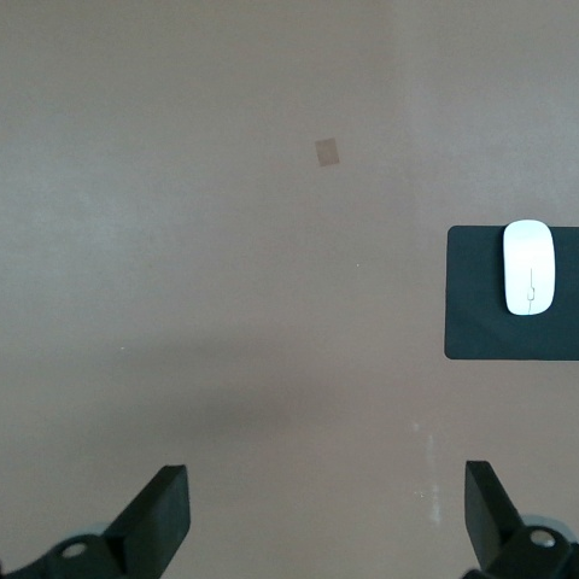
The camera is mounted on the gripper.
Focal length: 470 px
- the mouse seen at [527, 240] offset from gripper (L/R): right: 206 mm
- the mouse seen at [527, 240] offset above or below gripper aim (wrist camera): up: 92 mm
